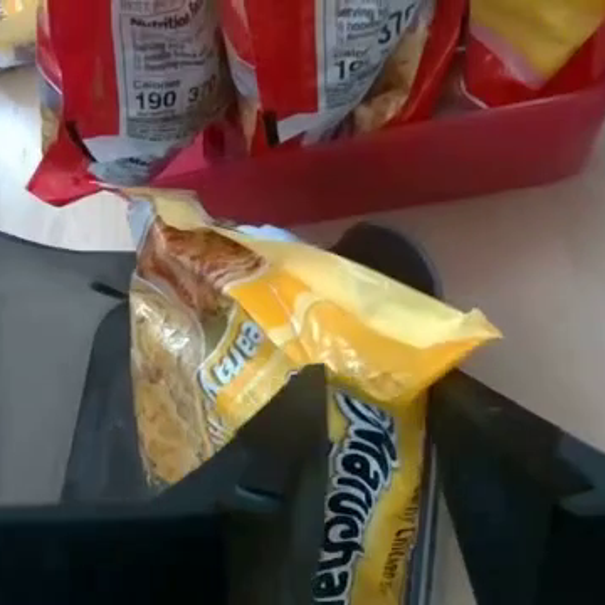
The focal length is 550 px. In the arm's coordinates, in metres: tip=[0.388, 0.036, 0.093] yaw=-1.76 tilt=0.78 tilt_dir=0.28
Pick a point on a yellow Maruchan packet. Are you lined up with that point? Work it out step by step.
Yellow Maruchan packet: pixel (289, 320)
Going straight down, the gripper lands at: (387, 394)
Error right in the image ≈ -0.016 m
Error up in the image ≈ 0.014 m
Image right, in the arm's axes = (cos(yaw), sin(yaw)) = (cos(-1.76), sin(-1.76)) = (-0.188, -0.982)
Image up, in the arm's axes = (-sin(yaw), cos(yaw)) = (0.982, -0.188)
Move = error right × image right + error up × image up = -0.016 × (-0.188, -0.982) + 0.014 × (0.982, -0.188) = (0.017, 0.013) m
New position = tip + move = (0.388, 0.036) + (0.017, 0.013) = (0.405, 0.049) m
Distance to move = √(0.017² + 0.013²) = 0.021 m
Lined up (within 0.02 m)? 0.021 ≥ 0.02, so no
